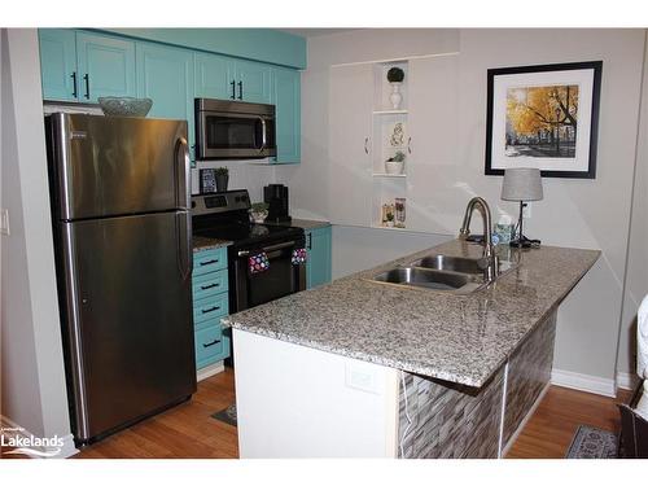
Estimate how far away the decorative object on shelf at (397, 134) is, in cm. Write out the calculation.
Edge pixels: (397, 122), (396, 146)
True span ≈ 18.8 cm
Apparent span = sqrt((397 - 396)^2 + (146 - 122)^2) = 24 px
Focal length ≈ 540 px
Depth = focal length * true span / apparent span = 540 * 18.8 / 24 = 423.0 cm
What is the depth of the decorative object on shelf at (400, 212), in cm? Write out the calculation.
Edge pixels: (400, 197), (400, 227)
True span ≈ 23.3 cm
Apparent span = 227 - 197 = 30 px
Depth = focal length * true span / apparent span = 540 * 23.3 / 30 = 419.4 cm
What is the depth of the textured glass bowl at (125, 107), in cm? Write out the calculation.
Edge pixels: (98, 105), (151, 108)
True span ≈ 28.1 cm
Apparent span = sqrt((151 - 98)^2 + (108 - 105)^2) = 53 px
Depth = focal length * true span / apparent span = 540 * 28.1 / 53 = 286.3 cm
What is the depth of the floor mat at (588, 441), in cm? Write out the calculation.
Edge pixels: (566, 453), (617, 453)
True span ≈ 25.8 cm
Apparent span = 617 - 566 = 51 px
Depth = focal length * true span / apparent span = 540 * 25.8 / 51 = 273.2 cm
